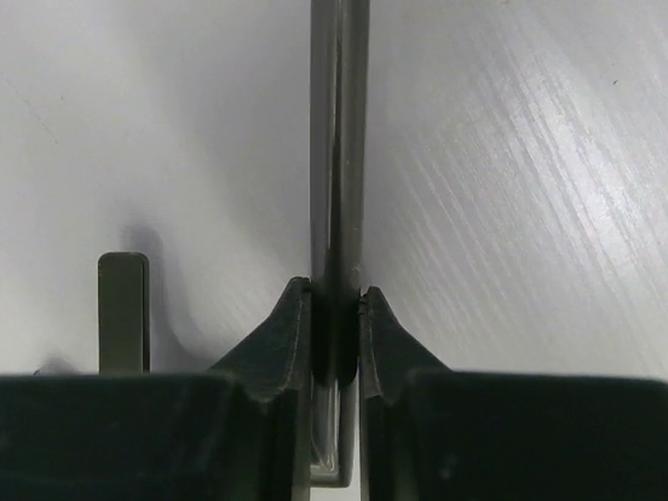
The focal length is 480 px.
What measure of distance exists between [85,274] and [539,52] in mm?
167

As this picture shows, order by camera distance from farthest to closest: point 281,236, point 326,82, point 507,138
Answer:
1. point 281,236
2. point 507,138
3. point 326,82

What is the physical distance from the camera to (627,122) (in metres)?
0.129

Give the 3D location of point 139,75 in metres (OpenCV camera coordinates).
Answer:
(-0.061, -0.055, 0.149)

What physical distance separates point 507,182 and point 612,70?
0.132ft

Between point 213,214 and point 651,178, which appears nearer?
point 651,178

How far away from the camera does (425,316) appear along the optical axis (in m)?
0.156

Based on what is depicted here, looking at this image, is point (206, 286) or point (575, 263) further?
point (206, 286)

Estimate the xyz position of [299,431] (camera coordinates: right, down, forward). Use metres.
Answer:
(-0.006, 0.034, 0.090)

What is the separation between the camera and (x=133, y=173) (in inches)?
6.26

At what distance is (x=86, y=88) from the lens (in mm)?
153

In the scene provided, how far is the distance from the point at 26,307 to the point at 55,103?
7.9 cm

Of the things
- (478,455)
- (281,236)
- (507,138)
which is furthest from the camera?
(281,236)

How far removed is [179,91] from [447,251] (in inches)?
3.85

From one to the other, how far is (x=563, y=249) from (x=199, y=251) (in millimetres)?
118

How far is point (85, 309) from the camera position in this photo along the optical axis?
0.584ft

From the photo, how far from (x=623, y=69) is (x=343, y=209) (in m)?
0.086

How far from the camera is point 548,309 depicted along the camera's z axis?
148 mm

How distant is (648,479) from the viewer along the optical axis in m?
0.030

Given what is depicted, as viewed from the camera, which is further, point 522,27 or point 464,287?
point 464,287

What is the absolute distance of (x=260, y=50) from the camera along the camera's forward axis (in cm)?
14.0

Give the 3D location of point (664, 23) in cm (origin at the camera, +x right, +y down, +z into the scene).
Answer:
(8.8, -6.0, 12.0)

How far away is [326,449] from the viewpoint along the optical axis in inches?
5.52
